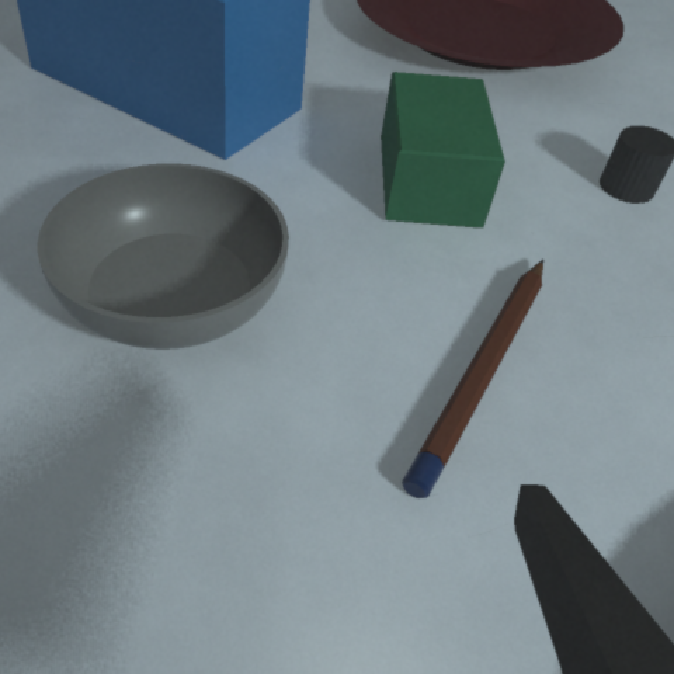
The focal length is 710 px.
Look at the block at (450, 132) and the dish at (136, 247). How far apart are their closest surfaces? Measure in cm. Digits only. 5.4
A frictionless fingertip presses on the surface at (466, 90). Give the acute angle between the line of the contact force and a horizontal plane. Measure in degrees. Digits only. 90
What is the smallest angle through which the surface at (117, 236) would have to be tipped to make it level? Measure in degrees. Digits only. 45
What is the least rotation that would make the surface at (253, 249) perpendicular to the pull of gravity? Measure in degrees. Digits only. 50
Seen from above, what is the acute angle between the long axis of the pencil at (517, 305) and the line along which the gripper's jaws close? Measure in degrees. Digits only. 59
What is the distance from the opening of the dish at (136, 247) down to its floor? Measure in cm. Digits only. 2.4
